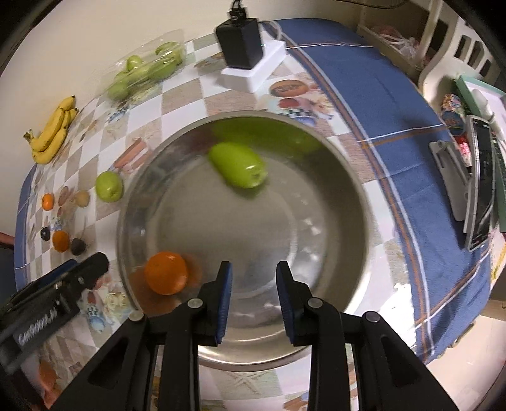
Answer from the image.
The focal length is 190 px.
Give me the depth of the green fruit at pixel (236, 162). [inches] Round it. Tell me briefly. Estimated at 6 inches.
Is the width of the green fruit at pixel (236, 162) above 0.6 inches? Yes
